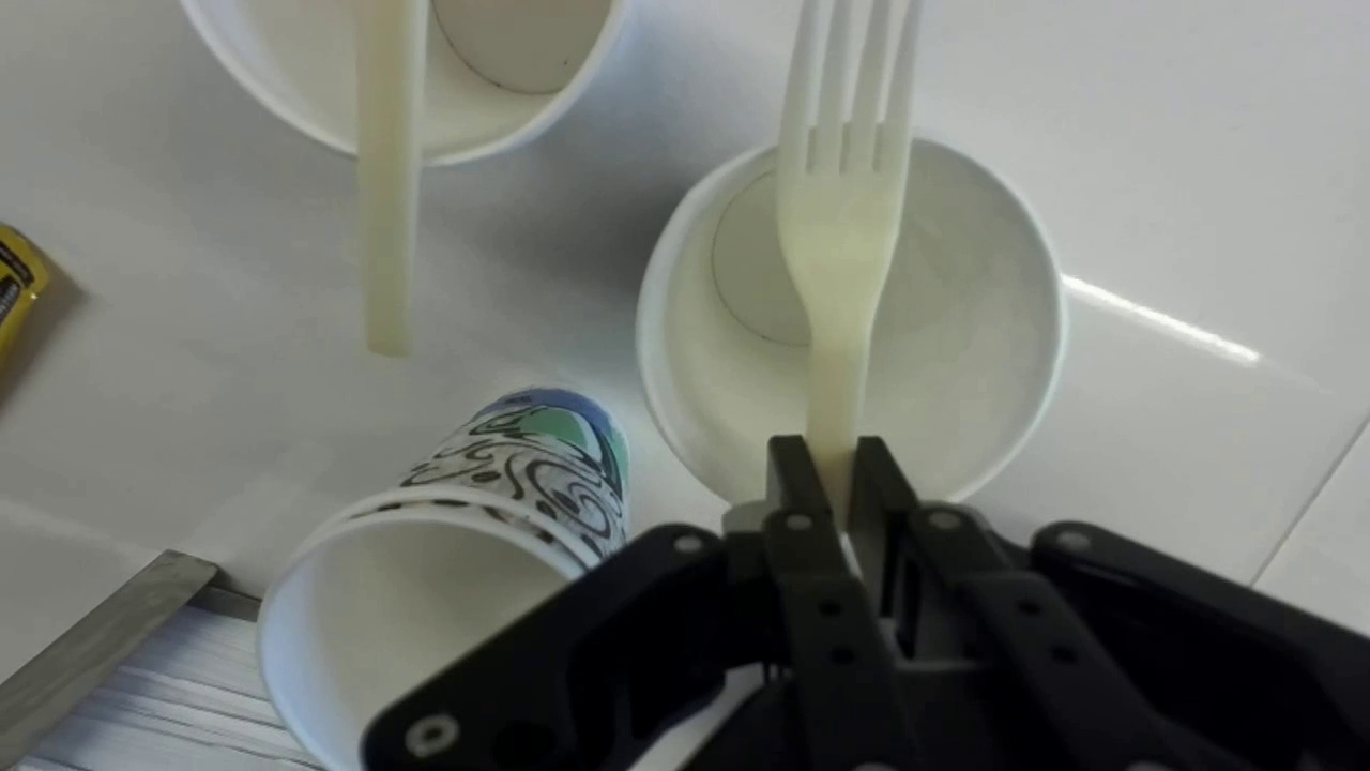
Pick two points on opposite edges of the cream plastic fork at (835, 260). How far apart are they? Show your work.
Actual size ≈ 2.0 cm
Edge pixels: (785, 255), (889, 266)
Size in the image = √((889 - 785)² + (266 - 255)²) = 105 px
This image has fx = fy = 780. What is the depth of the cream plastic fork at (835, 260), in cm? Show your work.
Depth = focal length × actual size / size in the image = 780 × 2.0 / 105 = 14.9 cm
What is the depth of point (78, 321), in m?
0.29
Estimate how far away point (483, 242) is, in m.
0.27
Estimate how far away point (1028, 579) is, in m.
0.10
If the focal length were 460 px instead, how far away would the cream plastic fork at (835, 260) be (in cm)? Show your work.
Depth = focal length × actual size / size in the image = 460 × 2.0 / 105 = 8.8 cm
